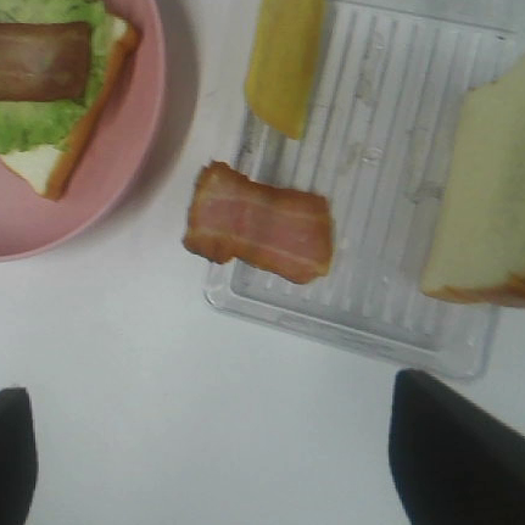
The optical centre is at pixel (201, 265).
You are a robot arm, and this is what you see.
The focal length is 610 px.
Tell me where the bacon strip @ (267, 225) is, measured from the fingertips: x, y, z in centimetres, camera axes x right, y down, z forward.
3.5, -5.1, 20.1
where's the pale top bread slice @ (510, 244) relative to the fingertips? xyz in centimetres, axes x right, y down, z forward
11.3, -3.8, 10.3
